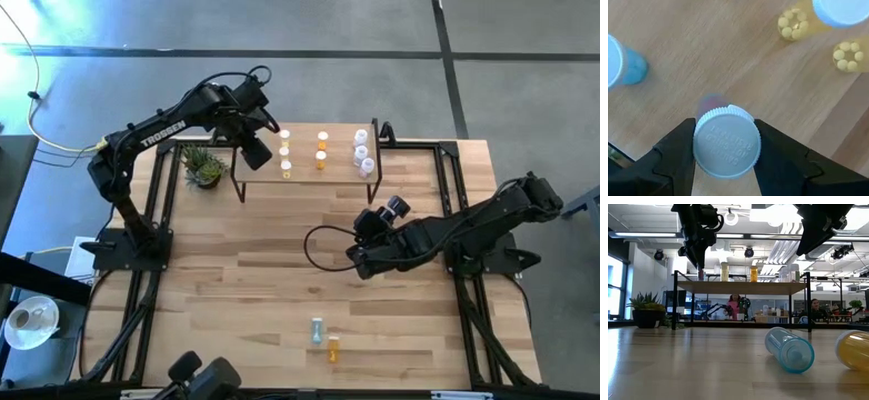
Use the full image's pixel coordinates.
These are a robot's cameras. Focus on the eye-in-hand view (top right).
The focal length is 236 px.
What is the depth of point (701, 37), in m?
0.16
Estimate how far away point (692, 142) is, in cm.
8.4
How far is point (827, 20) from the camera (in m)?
0.10
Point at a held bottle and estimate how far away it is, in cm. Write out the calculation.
Position in the image: (725, 141)
Edge pixels: (727, 105), (727, 177)
Apparent size = 177 - 105 = 72 px
Actual size ≈ 2.8 cm
Depth = focal length × actual size / apparent size = 236 × 2.8 / 72 = 9.2 cm
